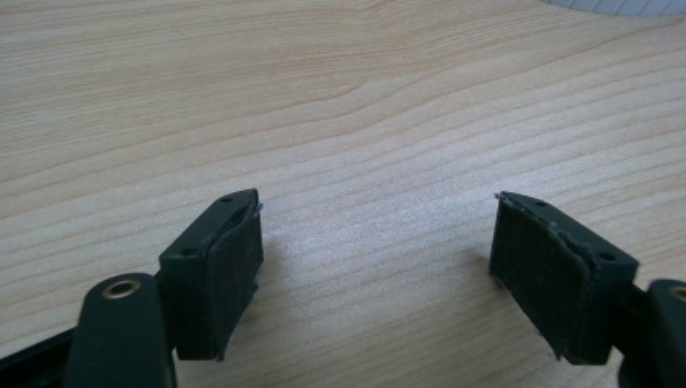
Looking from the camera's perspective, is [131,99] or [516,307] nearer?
[516,307]

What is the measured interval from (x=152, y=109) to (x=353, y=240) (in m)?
0.10

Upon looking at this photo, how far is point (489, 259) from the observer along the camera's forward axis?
10.8cm

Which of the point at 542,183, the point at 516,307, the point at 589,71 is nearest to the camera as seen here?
the point at 516,307

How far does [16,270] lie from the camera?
0.349 ft

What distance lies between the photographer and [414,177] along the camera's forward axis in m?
0.12

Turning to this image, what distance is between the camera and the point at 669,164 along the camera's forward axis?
0.13 m

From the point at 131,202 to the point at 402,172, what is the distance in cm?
9.3

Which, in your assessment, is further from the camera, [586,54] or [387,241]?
[586,54]

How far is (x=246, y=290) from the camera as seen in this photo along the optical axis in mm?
82

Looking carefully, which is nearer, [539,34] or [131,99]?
[131,99]

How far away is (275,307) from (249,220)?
3.4cm

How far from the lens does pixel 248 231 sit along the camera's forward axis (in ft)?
0.26

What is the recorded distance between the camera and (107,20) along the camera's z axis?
0.535ft

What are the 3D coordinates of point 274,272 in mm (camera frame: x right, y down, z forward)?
(-21, 24, 107)

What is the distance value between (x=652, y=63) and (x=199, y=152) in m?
0.19

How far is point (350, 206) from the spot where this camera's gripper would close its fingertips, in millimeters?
9

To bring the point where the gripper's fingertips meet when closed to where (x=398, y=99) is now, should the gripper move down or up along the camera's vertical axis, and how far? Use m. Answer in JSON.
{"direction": "up", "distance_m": 0.046}

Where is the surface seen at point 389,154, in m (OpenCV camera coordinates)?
(0.017, -0.015, 0.129)

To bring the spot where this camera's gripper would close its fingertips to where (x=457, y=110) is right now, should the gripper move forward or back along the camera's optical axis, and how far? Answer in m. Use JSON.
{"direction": "forward", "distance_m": 0.026}

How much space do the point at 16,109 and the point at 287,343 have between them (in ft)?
0.46

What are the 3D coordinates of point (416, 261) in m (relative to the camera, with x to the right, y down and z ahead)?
(0.023, 0.021, 0.109)

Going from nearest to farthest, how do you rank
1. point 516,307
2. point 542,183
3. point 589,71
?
1. point 516,307
2. point 542,183
3. point 589,71

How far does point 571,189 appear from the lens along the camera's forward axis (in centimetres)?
12.2

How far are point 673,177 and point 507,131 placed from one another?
2.34 inches

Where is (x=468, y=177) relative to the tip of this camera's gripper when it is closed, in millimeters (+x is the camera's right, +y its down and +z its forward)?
(35, -14, 11)

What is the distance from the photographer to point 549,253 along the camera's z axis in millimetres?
72
